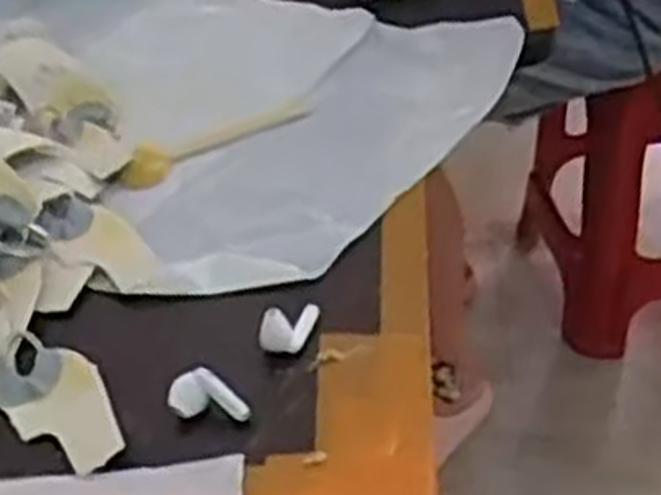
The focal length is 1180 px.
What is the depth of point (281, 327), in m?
0.48
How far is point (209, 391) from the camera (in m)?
0.45
